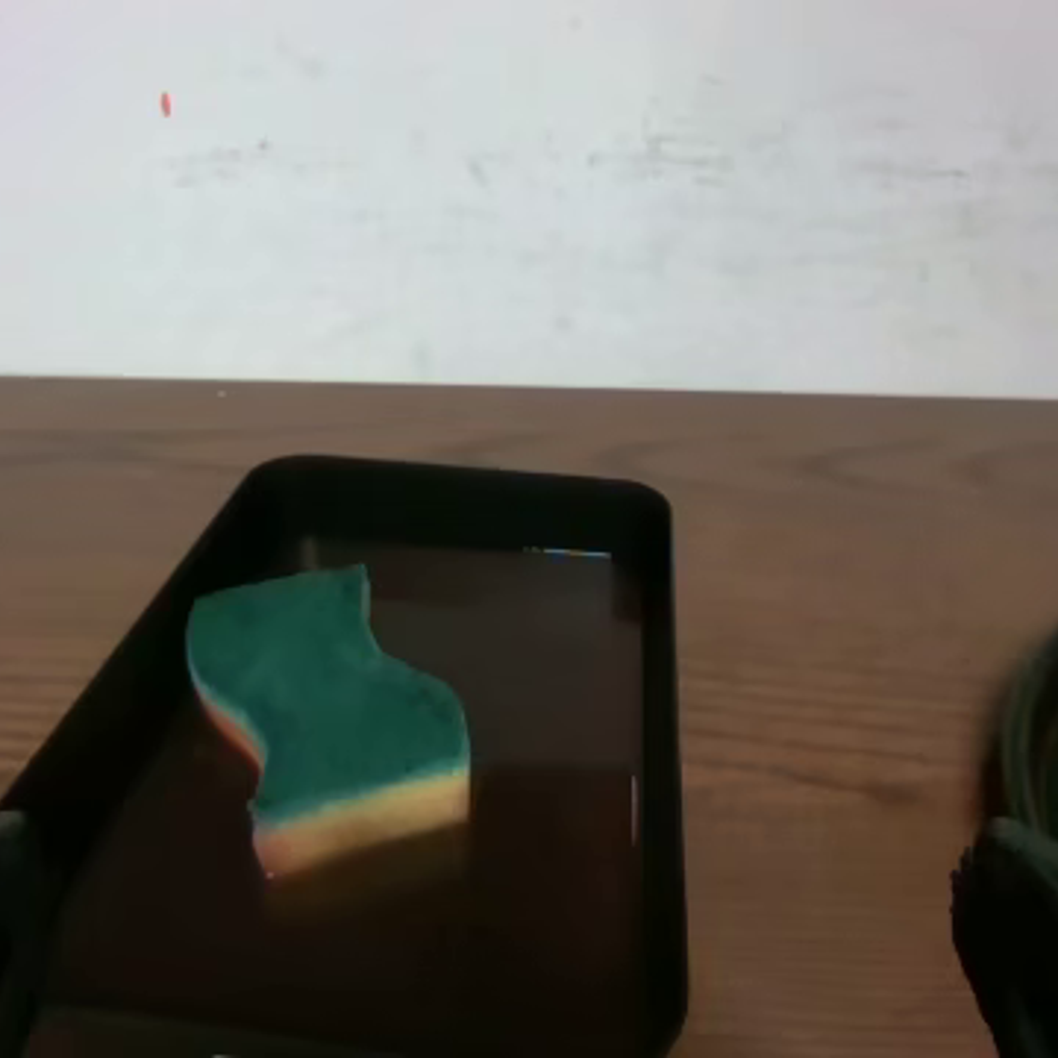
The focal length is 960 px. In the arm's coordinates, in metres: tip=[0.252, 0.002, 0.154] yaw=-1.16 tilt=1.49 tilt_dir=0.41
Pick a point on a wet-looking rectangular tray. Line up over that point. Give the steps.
Wet-looking rectangular tray: pixel (521, 959)
Where the gripper would land: below the picture
Gap right in the picture ≈ 0.009 m
Gap up in the picture ≈ 0.104 m
Picture right, in the arm's axes = (cos(yaw), sin(yaw)) = (cos(-1.16), sin(-1.16)) = (0.399, -0.917)
Picture up, in the arm's axes = (-sin(yaw), cos(yaw)) = (0.917, 0.399)
Move = gap right × picture right + gap up × picture up = 0.009 × (0.399, -0.917) + 0.104 × (0.917, 0.399) = (0.099, 0.033) m
Goal = tip + move = (0.252, 0.002) + (0.099, 0.033) = (0.351, 0.035) m
Length of the move = √(0.099² + 0.033²) = 0.104 m
Lined up before the move (within 0.02 m)? 0.104 ≥ 0.02, so no
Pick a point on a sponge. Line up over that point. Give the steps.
Sponge: pixel (345, 724)
Where the gripper would land: below the picture
Gap right in the picture ≈ -0.048 m
Gap up in the picture ≈ 0.168 m
Picture right, in the arm's axes = (cos(yaw), sin(yaw)) = (cos(-1.16), sin(-1.16)) = (0.399, -0.917)
Picture up, in the arm's axes = (-sin(yaw), cos(yaw)) = (0.917, 0.399)
Move = gap right × picture right + gap up × picture up = -0.048 × (0.399, -0.917) + 0.168 × (0.917, 0.399) = (0.135, 0.111) m
Goal = tip + move = (0.252, 0.002) + (0.135, 0.111) = (0.387, 0.113) m
Length of the move = √(0.135² + 0.111²) = 0.175 m
Lined up before the move (within 0.02 m)? 0.175 ≥ 0.02, so no
